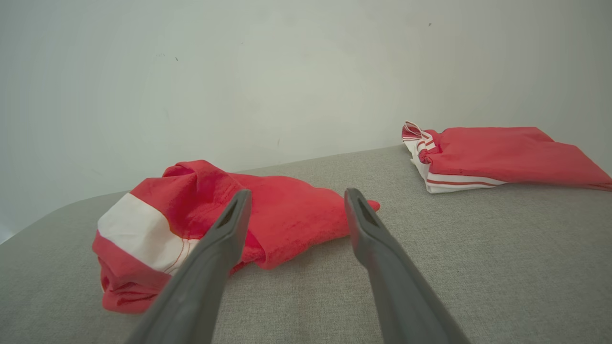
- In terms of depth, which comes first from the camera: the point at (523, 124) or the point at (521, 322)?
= point at (521, 322)
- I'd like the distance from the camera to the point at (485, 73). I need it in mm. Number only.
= 527
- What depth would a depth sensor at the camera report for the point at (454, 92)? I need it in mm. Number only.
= 550
